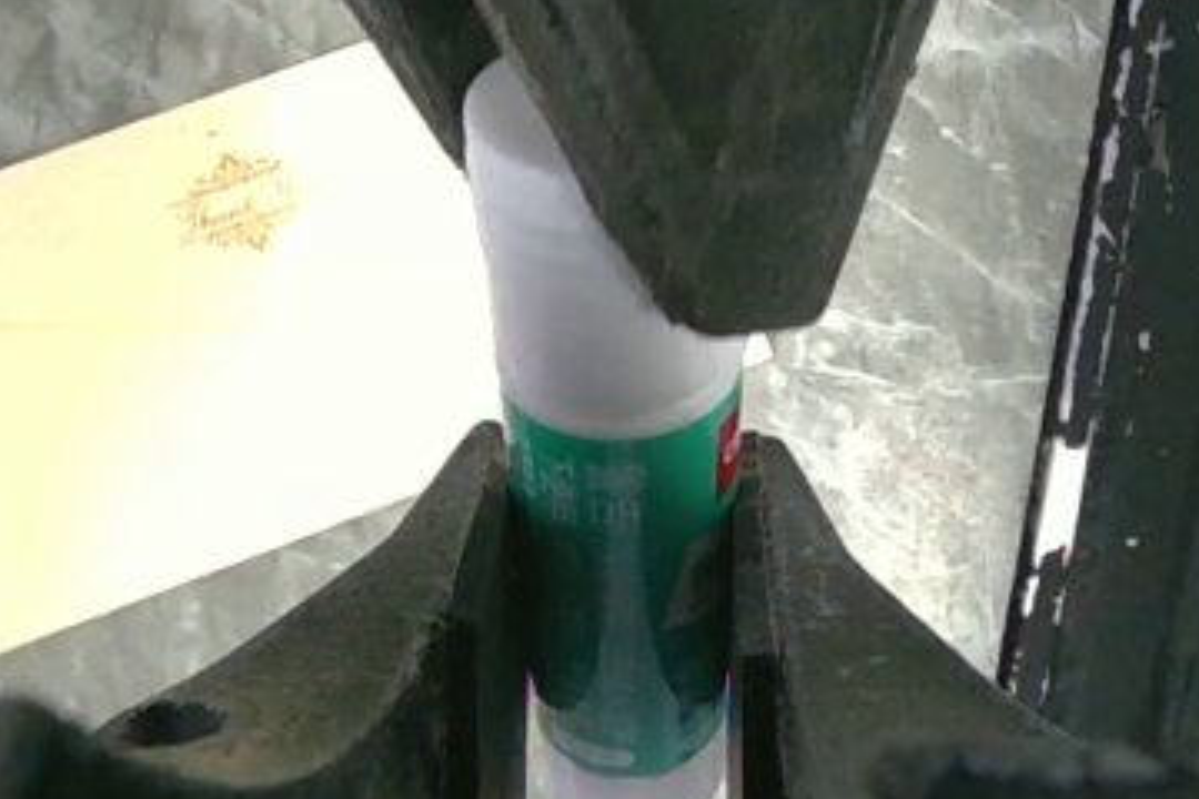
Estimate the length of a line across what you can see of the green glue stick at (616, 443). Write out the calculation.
Actual size ≈ 1.8 cm
Opposite edges: (512, 456), (737, 428)
Size in the image = √((737 - 512)² + (456 - 428)²) = 227 px
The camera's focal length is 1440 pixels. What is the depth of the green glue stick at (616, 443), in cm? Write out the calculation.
Distance from the camera = focal length · actual size / size in the image = 1440 · 1.8 / 227 = 11.4 cm
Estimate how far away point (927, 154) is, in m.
0.379
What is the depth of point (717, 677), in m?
0.130
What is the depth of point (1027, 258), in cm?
38.3
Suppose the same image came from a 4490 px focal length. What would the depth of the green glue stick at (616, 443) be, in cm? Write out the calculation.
Distance from the camera = focal length · actual size / size in the image = 4490 · 1.8 / 227 = 35.6 cm
